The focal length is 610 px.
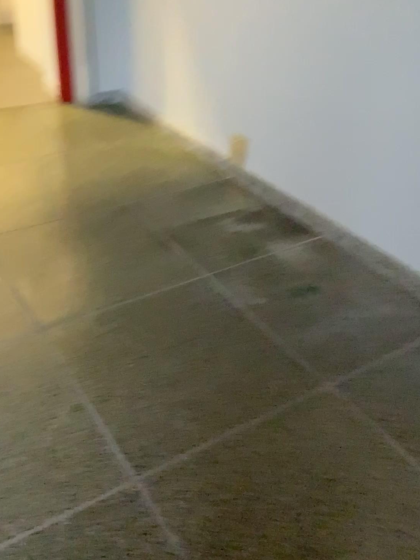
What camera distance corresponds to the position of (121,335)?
2.07 meters

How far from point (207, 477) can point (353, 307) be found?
37.2 inches

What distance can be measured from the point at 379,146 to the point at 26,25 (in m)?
3.01

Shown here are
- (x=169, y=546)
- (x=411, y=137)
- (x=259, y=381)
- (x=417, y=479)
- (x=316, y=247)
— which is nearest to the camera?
(x=169, y=546)

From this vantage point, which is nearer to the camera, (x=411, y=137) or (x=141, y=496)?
(x=141, y=496)

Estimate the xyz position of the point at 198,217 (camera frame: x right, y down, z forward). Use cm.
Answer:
(-5, -29, 280)

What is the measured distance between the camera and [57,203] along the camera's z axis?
111 inches

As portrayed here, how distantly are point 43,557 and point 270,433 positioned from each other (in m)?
0.68

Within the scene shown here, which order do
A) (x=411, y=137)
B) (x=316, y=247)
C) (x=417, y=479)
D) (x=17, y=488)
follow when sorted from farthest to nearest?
1. (x=316, y=247)
2. (x=411, y=137)
3. (x=417, y=479)
4. (x=17, y=488)

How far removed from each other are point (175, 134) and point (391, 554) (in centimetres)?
260

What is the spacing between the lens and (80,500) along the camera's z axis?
1.54 m

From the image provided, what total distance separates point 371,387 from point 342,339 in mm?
236

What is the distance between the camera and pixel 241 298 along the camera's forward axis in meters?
2.29

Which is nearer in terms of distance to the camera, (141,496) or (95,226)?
(141,496)

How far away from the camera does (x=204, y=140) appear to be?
3.29m

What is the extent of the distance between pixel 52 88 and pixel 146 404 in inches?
116

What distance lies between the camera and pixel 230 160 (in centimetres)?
314

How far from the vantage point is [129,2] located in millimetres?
3572

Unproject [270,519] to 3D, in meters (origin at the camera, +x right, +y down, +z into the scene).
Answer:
(0.15, 0.58, 1.53)

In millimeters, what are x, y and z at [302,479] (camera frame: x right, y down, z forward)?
(240, 520, 1631)

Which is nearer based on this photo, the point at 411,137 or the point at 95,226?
the point at 411,137

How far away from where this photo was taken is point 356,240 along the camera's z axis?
2.55 metres

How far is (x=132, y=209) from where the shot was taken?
2.82 meters
